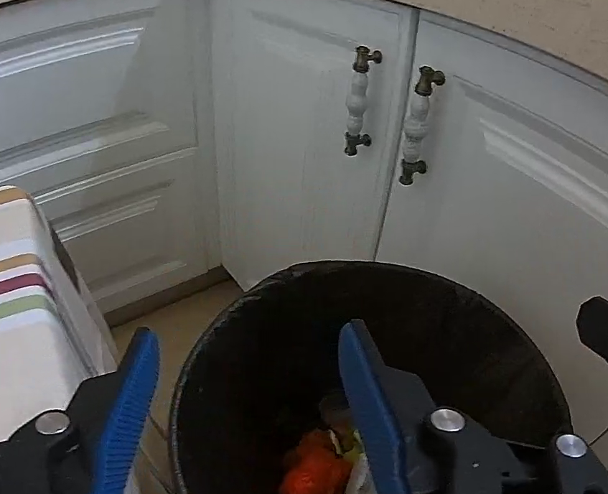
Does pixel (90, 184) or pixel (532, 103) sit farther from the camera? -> Pixel (90, 184).
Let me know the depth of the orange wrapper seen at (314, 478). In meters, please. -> 0.34 m.
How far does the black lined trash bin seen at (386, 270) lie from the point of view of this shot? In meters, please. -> 0.35 m.
